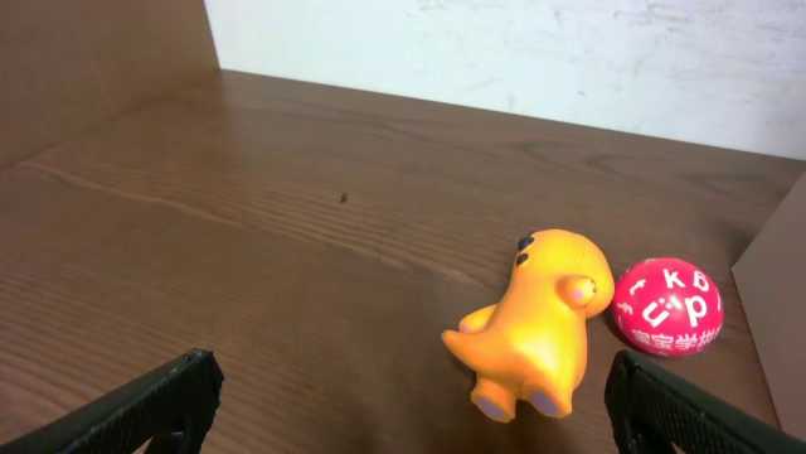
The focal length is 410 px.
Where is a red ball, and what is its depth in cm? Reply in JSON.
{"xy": [668, 302], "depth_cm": 24.5}
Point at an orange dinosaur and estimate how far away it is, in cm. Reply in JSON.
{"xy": [519, 342], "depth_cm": 21.0}
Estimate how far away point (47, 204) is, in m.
0.384
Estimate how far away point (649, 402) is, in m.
0.081
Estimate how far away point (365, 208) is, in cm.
39.9
